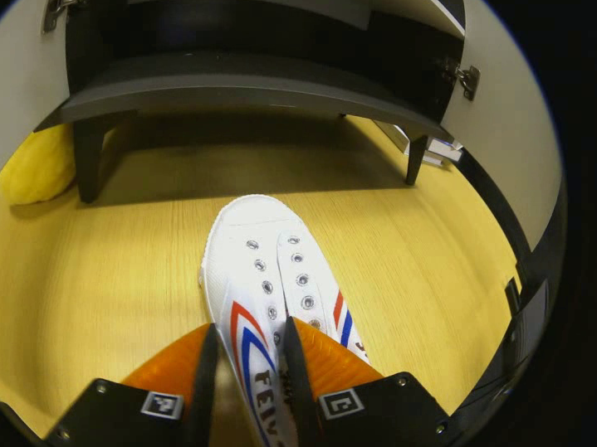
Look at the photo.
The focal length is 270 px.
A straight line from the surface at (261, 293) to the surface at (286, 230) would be 2 inches long.
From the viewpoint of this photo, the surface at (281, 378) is 4 inches away.
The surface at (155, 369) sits 3 inches from the camera.
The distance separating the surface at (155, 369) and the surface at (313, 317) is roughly 3 inches.
